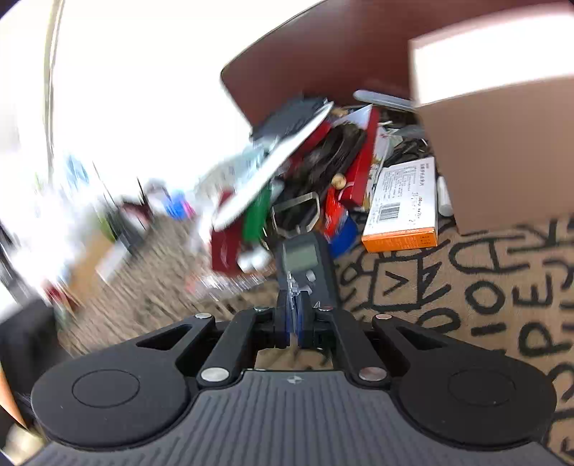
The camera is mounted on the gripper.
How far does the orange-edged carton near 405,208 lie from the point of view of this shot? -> 22.5 cm.
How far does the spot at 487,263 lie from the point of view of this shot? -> 15.8 cm.
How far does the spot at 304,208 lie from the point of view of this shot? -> 26.2 cm.
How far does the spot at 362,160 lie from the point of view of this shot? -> 27.1 cm.
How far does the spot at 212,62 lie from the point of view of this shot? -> 45.0 cm.
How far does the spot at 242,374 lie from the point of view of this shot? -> 5.8 cm.
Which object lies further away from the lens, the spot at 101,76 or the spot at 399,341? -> The spot at 101,76.
